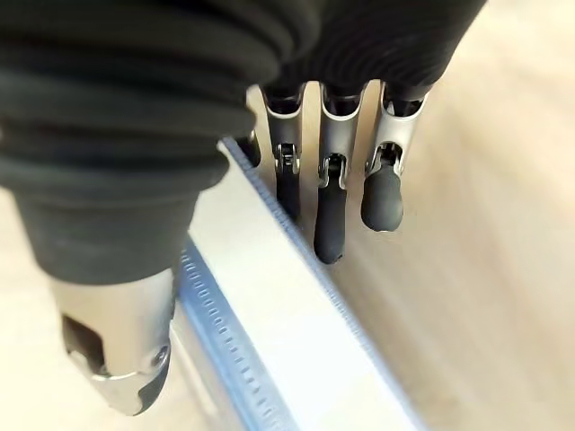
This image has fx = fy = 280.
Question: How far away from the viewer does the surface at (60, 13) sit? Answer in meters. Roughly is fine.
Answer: 0.04

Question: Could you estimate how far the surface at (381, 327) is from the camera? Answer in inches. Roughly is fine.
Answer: 6

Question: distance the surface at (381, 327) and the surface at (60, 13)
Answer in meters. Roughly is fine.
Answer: 0.16

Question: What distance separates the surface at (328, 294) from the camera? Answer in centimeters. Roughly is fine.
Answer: 10

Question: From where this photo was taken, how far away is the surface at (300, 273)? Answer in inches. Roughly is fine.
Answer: 4

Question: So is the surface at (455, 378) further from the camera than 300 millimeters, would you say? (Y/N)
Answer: N

